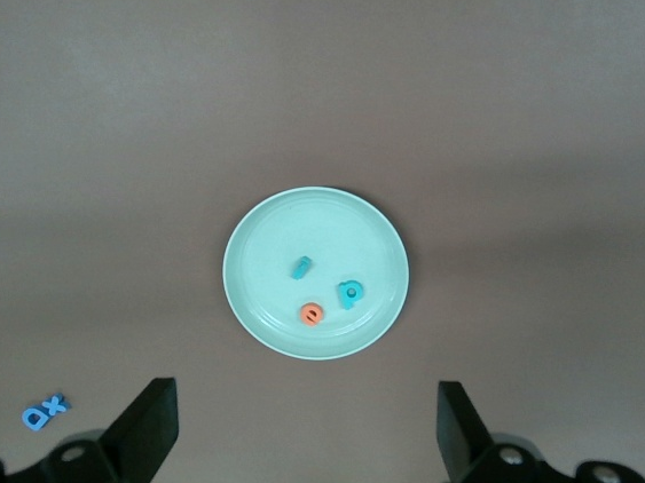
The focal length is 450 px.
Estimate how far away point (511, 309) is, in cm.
50.5
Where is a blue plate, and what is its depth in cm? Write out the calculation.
Position in the image: (323, 224)
Edges: (223, 272), (408, 272)
Span in pixels = 408 - 223 = 185 px
True span ≈ 19.8 cm
Distance from the camera = focal length × true span / span in pixels = 450 × 19.8 / 185 = 48.2 cm
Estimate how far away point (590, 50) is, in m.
0.429
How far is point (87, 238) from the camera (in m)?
0.498
